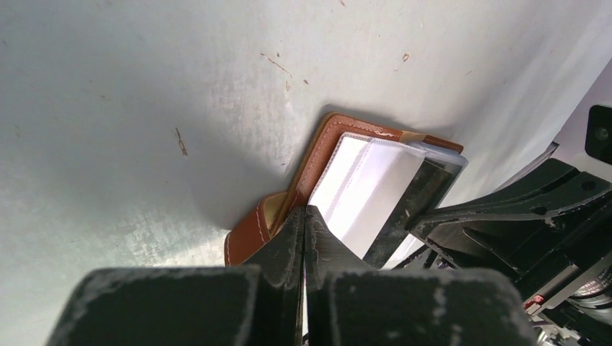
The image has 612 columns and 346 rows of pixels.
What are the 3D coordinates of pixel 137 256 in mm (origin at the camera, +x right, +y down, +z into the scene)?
(-60, 29, 109)

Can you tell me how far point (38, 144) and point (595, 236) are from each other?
28.2 centimetres

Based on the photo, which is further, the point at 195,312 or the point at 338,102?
the point at 338,102

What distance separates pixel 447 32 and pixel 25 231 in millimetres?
180

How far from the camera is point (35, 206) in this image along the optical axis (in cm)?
7.9

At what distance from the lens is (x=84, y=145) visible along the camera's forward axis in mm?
78

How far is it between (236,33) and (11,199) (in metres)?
0.07

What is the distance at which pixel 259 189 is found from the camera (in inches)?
5.10

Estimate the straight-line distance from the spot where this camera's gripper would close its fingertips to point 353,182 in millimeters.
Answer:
32

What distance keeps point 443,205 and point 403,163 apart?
179 mm

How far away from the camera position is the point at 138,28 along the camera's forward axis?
0.07 metres

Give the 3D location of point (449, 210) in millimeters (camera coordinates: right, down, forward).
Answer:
(97, 25, 211)

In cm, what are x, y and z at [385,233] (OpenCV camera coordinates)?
(5.3, 4.1, 21.2)

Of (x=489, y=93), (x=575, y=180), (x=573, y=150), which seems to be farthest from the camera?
(x=573, y=150)

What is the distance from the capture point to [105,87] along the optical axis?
0.07 metres

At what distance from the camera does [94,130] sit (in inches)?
3.05

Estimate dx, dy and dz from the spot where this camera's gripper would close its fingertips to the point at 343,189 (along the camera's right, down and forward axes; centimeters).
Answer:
(2.0, -1.0, 1.3)

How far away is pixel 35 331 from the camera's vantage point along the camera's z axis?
100mm

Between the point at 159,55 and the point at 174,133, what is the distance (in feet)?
0.08

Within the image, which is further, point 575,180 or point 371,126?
point 575,180

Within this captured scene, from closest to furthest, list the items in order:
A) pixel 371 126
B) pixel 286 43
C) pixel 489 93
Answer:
1. pixel 286 43
2. pixel 371 126
3. pixel 489 93

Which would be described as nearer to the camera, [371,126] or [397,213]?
[371,126]

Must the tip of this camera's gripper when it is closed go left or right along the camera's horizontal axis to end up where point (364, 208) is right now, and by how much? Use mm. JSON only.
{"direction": "right", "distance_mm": 35}

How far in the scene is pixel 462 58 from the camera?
0.18 metres

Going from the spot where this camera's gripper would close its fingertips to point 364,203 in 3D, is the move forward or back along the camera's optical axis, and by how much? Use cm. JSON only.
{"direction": "forward", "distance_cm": 3.1}

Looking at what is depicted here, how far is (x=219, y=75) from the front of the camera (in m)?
0.09

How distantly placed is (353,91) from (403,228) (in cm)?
12.2
